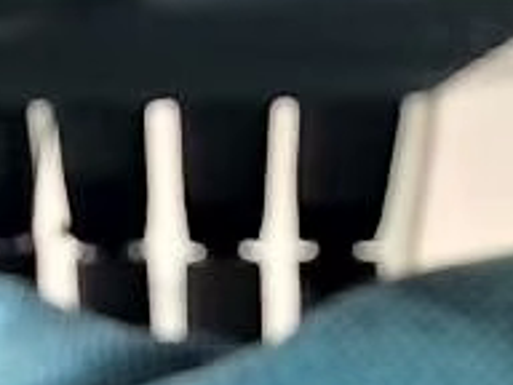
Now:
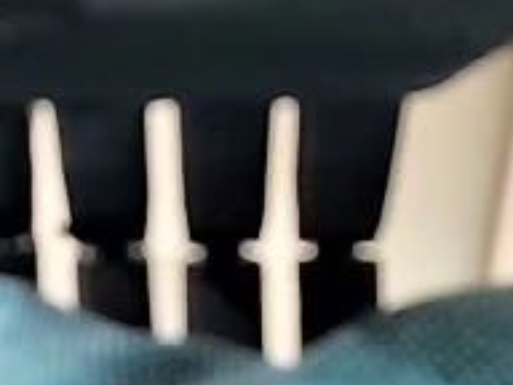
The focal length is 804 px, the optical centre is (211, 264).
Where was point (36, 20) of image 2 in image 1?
on the gripper
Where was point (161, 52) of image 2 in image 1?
on the gripper
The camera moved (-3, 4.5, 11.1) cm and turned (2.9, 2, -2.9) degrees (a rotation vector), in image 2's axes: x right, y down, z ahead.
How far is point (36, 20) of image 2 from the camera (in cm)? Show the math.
In image 1: it moves with the camera, so can't triangulate
Depth by eye ≈ 6.5 cm
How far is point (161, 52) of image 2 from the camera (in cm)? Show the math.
In image 1: it moves with the camera, so can't triangulate
Depth by eye ≈ 7.3 cm
